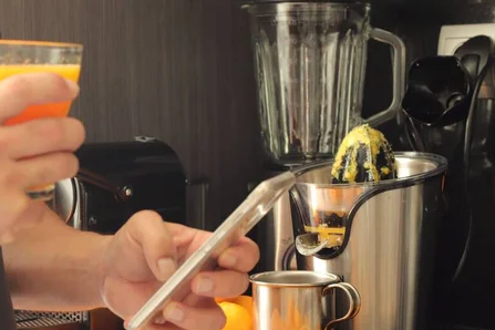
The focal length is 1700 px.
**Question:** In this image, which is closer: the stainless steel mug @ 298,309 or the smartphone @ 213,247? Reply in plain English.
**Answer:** Closer: the smartphone

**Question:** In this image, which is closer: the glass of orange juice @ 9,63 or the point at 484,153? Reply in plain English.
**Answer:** Closer: the glass of orange juice @ 9,63

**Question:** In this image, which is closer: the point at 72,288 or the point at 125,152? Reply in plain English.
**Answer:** Closer: the point at 72,288

